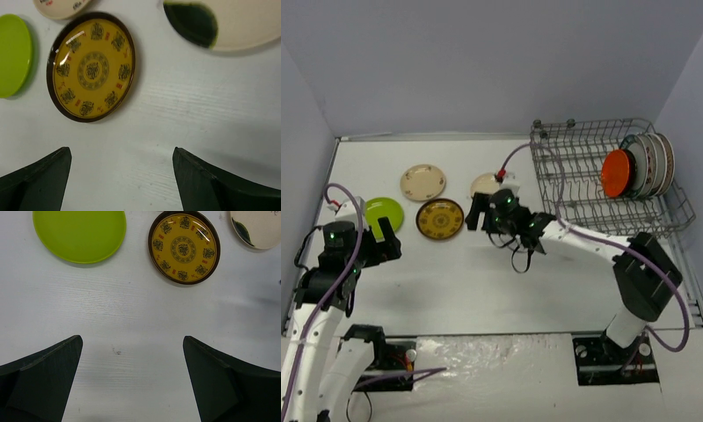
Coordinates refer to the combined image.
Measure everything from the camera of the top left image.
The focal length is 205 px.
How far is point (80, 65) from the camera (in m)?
0.30
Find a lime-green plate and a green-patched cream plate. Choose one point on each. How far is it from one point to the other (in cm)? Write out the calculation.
Lime-green plate: pixel (6, 55), depth ~ 38.2 cm
Green-patched cream plate: pixel (231, 21), depth ~ 20.7 cm
Offset across the image ~ 33.2 cm
Depth offset = 38.2 - 20.7 = 17.5 cm
Distance = sqrt(offset across the image**2 + depth offset**2) = sqrt(33.2**2 + 17.5**2) = 37.5 cm
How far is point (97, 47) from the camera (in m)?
0.28
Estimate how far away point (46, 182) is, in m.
0.10
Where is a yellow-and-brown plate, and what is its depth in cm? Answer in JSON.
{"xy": [93, 67], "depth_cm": 28.9}
